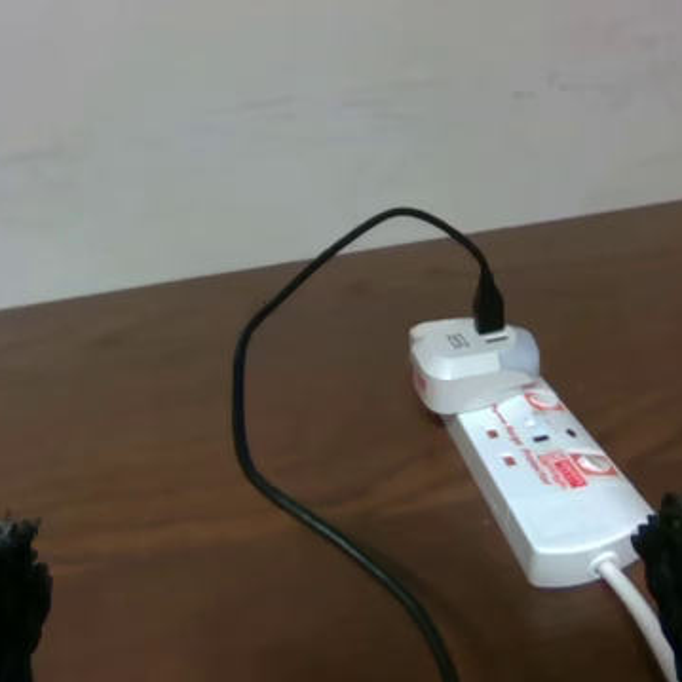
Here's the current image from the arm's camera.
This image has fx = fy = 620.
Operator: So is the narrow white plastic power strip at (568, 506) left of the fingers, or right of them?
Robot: Looks like right.
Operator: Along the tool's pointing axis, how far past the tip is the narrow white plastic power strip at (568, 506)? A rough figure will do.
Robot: It's 6 in.
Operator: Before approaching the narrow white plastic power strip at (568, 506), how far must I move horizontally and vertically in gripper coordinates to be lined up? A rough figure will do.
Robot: Move 4 in to the right and 5 in down.
